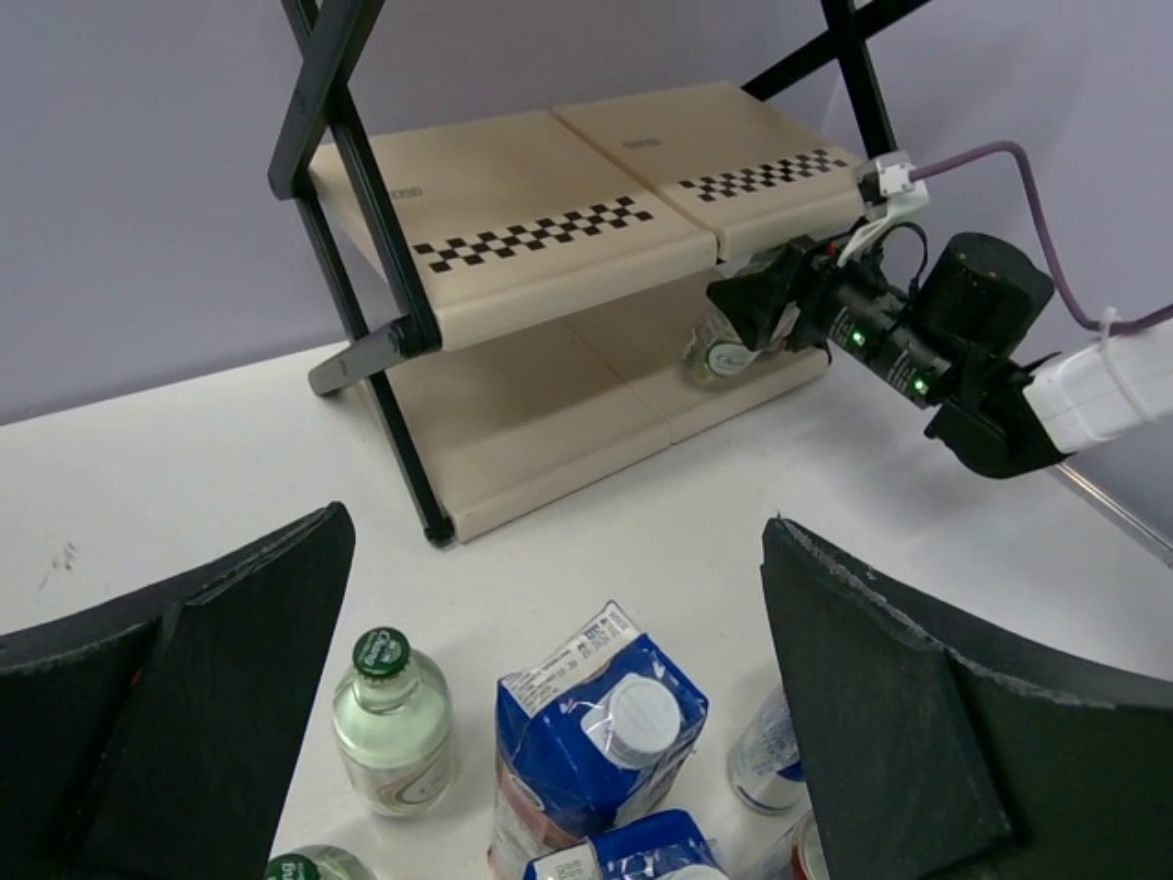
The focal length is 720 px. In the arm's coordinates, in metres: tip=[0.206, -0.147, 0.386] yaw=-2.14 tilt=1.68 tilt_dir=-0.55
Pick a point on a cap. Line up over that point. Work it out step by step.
Cap: pixel (380, 655)
Going straight down, the gripper lands: below the image
Offset right in the image ≈ -0.070 m
Offset up in the image ≈ 0.080 m
Image right, in the arm's axes = (cos(yaw), sin(yaw)) = (cos(-2.14), sin(-2.14)) = (-0.539, -0.842)
Image up, in the arm's axes = (-sin(yaw), cos(yaw)) = (0.842, -0.539)
Move = offset right * image right + offset up * image up = -0.070 * (-0.539, -0.842) + 0.080 * (0.842, -0.539) = (0.105, 0.016) m
New position = tip + move = (0.206, -0.147) + (0.105, 0.016) = (0.311, -0.131) m
Length of the move = sqrt(0.105^2 + 0.016^2) = 0.106 m
Already lined up (within 0.02 m)? 0.106 >= 0.02, so no
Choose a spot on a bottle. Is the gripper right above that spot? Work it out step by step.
Bottle: pixel (393, 704)
Going straight down, the gripper lands: below the image
Offset right in the image ≈ -0.064 m
Offset up in the image ≈ 0.070 m
Image right, in the arm's axes = (cos(yaw), sin(yaw)) = (cos(-2.14), sin(-2.14)) = (-0.539, -0.842)
Image up, in the arm's axes = (-sin(yaw), cos(yaw)) = (0.842, -0.539)
Move = offset right * image right + offset up * image up = -0.064 * (-0.539, -0.842) + 0.070 * (0.842, -0.539) = (0.093, 0.016) m
New position = tip + move = (0.206, -0.147) + (0.093, 0.016) = (0.299, -0.131) m
Length of the move = sqrt(0.093^2 + 0.016^2) = 0.094 m
Lined up (within 0.02 m)? 0.094 >= 0.02, so no
